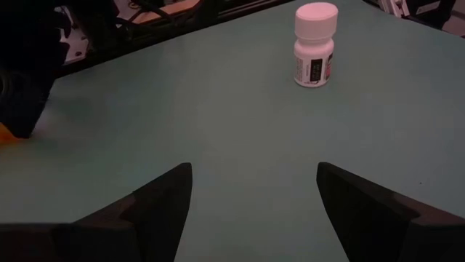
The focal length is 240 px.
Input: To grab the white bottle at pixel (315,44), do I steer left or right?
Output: Right.
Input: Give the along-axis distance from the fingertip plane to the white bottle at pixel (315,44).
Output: 11.4 cm.
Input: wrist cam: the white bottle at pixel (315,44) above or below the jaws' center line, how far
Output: 5.8 cm up.
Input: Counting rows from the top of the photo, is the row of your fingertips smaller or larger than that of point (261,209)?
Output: Smaller.
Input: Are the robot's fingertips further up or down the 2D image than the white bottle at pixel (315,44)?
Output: Down.
